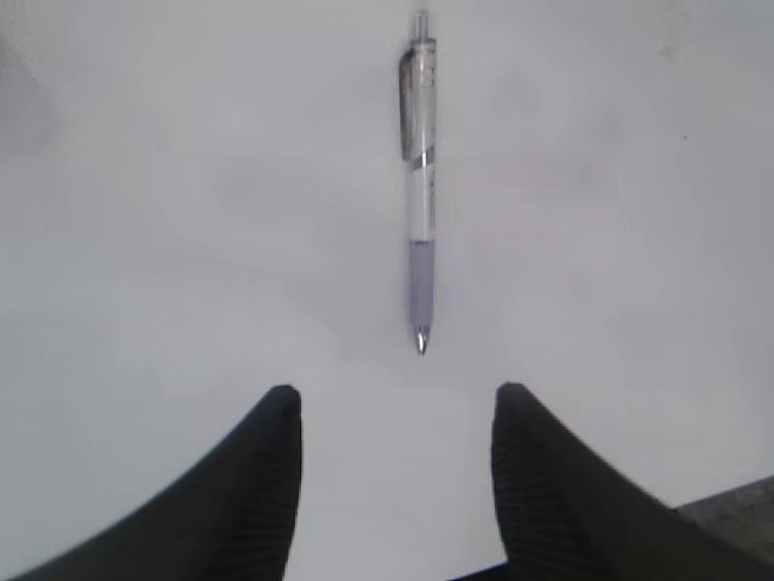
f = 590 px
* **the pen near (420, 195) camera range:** 26.2 centimeters
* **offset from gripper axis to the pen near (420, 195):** 1.1 centimeters to the right, then 1.0 centimeters up
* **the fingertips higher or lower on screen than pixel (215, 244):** lower
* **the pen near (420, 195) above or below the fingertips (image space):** above
